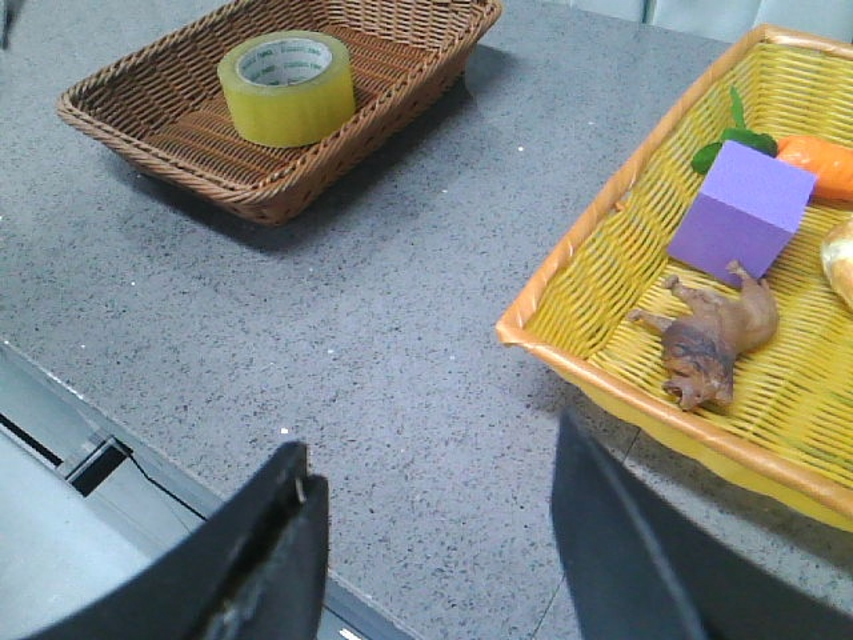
(1) Moving forward 71 cm along where it's aimed, does the hand stay short of the purple block at <748, 210>? Yes or no?
Solution: no
(2) distance left right from fingers to the purple block at <748, 210>? I need it in cm. Reply in plain English.
Solution: The lateral shift required before the jaws line up with the purple block at <748, 210> is 18.9 cm to the right.
